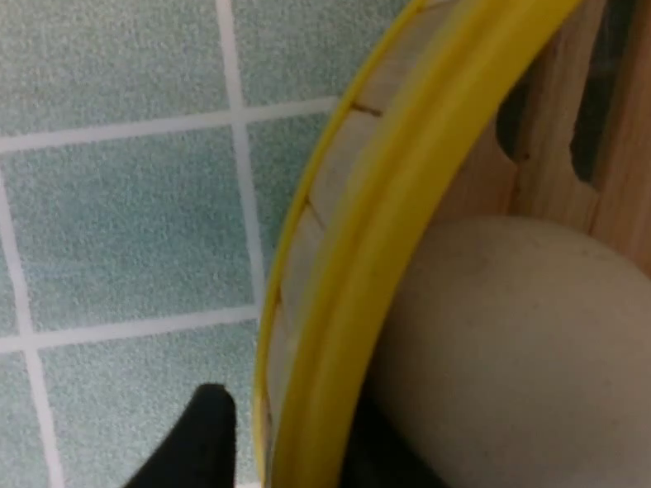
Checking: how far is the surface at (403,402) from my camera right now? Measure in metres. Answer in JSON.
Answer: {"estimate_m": 0.101}
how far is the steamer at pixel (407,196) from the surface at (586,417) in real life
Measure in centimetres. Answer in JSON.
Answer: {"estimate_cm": 4.4}
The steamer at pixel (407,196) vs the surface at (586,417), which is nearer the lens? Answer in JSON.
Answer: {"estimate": "steamer at pixel (407,196)"}
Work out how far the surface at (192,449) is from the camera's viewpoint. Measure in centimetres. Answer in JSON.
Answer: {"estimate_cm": 9.1}
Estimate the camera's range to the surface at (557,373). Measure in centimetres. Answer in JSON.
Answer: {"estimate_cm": 10.1}
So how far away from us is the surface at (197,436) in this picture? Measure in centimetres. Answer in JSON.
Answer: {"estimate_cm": 9.4}
